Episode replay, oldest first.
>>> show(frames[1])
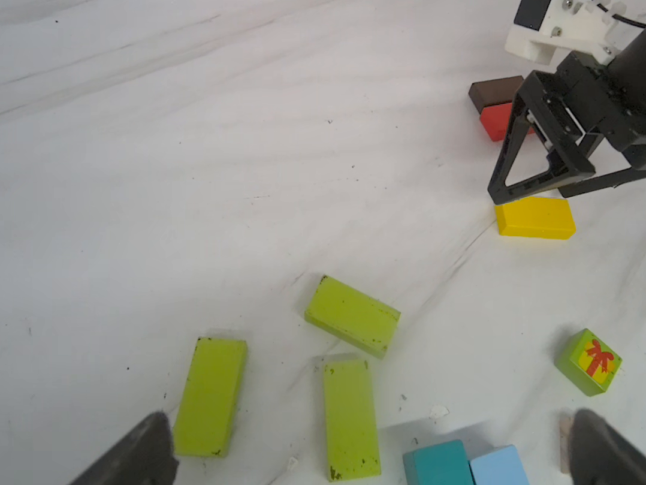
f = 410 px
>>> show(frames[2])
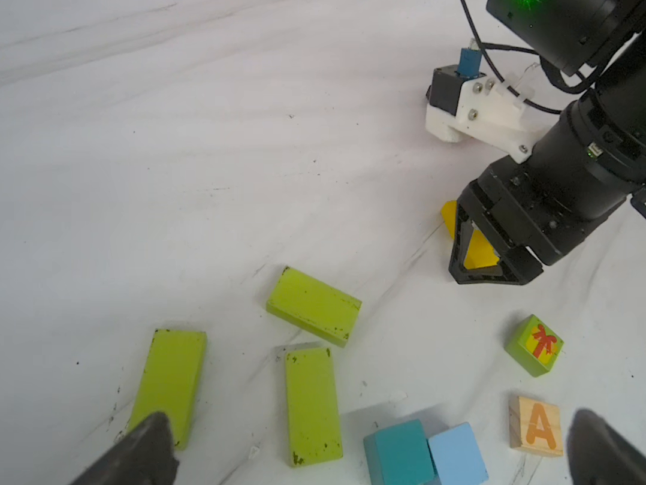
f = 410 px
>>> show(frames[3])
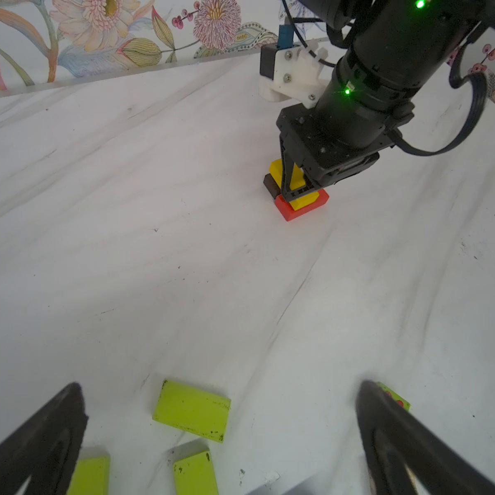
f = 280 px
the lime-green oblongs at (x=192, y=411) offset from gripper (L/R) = 0.9 inches left
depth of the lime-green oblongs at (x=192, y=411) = 9.0 inches
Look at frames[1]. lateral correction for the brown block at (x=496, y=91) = Right
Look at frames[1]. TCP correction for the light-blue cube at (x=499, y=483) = 2.8 inches right; 5.5 inches down
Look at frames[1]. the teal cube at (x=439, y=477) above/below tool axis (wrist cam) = 5.3 inches down
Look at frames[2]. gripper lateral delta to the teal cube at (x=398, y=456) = 0.6 inches right
